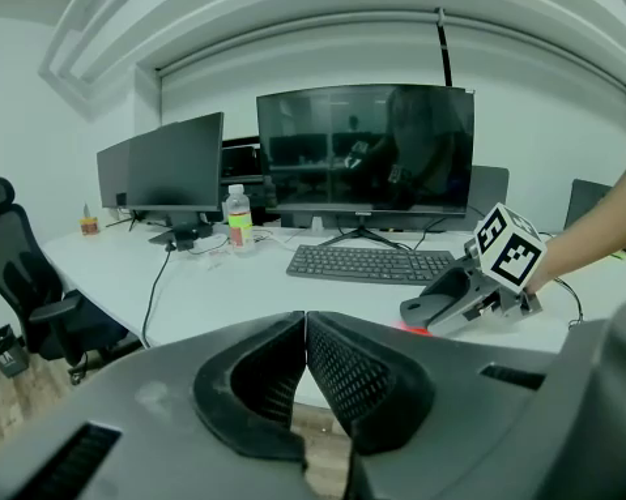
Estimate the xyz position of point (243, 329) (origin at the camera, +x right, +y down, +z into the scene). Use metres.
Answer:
(-0.029, 0.035, 0.082)

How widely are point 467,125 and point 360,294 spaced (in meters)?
0.51

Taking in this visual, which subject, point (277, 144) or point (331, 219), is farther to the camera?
point (331, 219)

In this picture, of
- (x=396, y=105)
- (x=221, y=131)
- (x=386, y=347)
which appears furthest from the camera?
(x=221, y=131)

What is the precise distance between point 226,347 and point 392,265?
1.465 feet

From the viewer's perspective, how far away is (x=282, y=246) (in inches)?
24.48

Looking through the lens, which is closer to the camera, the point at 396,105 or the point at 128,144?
the point at 396,105

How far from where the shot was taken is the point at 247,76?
751 mm

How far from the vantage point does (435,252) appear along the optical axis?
488mm

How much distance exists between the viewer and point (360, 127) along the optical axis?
445 mm

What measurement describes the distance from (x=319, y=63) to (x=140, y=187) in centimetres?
98.3

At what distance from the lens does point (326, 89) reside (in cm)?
41.3

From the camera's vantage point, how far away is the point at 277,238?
677 millimetres

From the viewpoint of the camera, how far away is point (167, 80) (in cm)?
80.6

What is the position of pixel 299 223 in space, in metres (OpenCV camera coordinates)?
(-0.051, -0.101, 0.762)

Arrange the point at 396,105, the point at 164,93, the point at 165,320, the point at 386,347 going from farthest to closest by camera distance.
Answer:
the point at 164,93 > the point at 396,105 > the point at 165,320 > the point at 386,347

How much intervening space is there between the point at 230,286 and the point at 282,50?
1.10 meters

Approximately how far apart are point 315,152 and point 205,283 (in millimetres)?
443

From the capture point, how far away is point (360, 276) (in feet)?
1.43

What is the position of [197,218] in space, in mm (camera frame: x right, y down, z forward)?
(-447, -112, 686)

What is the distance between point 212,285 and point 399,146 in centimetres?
57.9

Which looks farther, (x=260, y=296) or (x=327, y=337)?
(x=260, y=296)

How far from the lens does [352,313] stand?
1.160 feet
